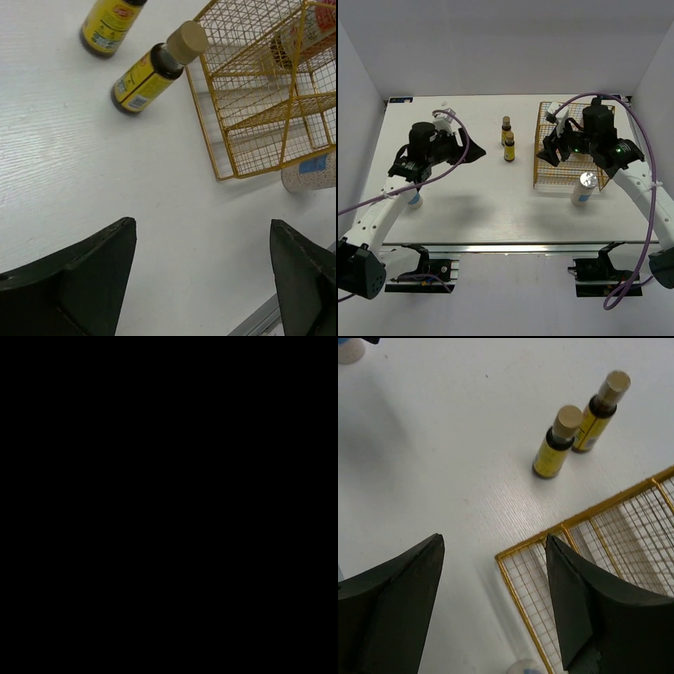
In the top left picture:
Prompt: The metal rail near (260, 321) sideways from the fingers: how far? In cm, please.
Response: About 7.9 cm right, I think.

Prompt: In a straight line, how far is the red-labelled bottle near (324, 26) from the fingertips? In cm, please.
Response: 39.5 cm from the fingertips.

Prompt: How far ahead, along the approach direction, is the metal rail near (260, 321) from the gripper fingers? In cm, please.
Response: 5.9 cm along the approach axis.

